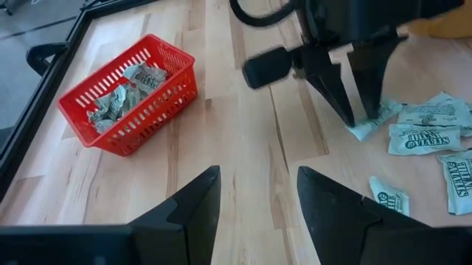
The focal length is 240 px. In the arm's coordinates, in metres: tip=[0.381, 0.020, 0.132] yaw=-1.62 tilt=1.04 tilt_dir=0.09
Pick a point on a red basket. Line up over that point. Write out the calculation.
Red basket: pixel (138, 125)
Spot straight below the gripper: (283, 244)
Error right in the picture ≈ -0.146 m
Error up in the picture ≈ 0.125 m
Picture right, in the arm's axes = (cos(yaw), sin(yaw)) = (cos(-1.62), sin(-1.62)) = (-0.049, -0.999)
Picture up, in the arm's axes = (-sin(yaw), cos(yaw)) = (0.999, -0.049)
Move = error right * picture right + error up * picture up = -0.146 * (-0.049, -0.999) + 0.125 * (0.999, -0.049) = (0.132, 0.140) m
Target = tip + move = (0.381, 0.020) + (0.132, 0.140) = (0.513, 0.160) m
Distance to move = sqrt(0.132^2 + 0.140^2) = 0.192 m
Lined up to begin with (within 0.02 m)? 0.192 >= 0.02, so no
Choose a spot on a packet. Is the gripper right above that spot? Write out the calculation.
Packet: pixel (415, 140)
Spot straight below the gripper: (283, 244)
Error right in the picture ≈ 0.131 m
Error up in the picture ≈ 0.079 m
Picture right, in the arm's axes = (cos(yaw), sin(yaw)) = (cos(-1.62), sin(-1.62)) = (-0.049, -0.999)
Picture up, in the arm's axes = (-sin(yaw), cos(yaw)) = (0.999, -0.049)
Move = error right * picture right + error up * picture up = 0.131 * (-0.049, -0.999) + 0.079 * (0.999, -0.049) = (0.073, -0.135) m
Target = tip + move = (0.381, 0.020) + (0.073, -0.135) = (0.454, -0.115) m
Distance to move = sqrt(0.073^2 + (-0.135)^2) = 0.153 m
Lined up (within 0.02 m)? 0.153 >= 0.02, so no
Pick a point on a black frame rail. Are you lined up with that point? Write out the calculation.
Black frame rail: pixel (28, 128)
Spot straight below the gripper: (283, 244)
Error right in the picture ≈ -0.355 m
Error up in the picture ≈ 0.173 m
Picture right, in the arm's axes = (cos(yaw), sin(yaw)) = (cos(-1.62), sin(-1.62)) = (-0.049, -0.999)
Picture up, in the arm's axes = (-sin(yaw), cos(yaw)) = (0.999, -0.049)
Move = error right * picture right + error up * picture up = -0.355 * (-0.049, -0.999) + 0.173 * (0.999, -0.049) = (0.190, 0.346) m
Target = tip + move = (0.381, 0.020) + (0.190, 0.346) = (0.571, 0.366) m
Distance to move = sqrt(0.190^2 + 0.346^2) = 0.395 m
Lined up (within 0.02 m)? 0.395 >= 0.02, so no
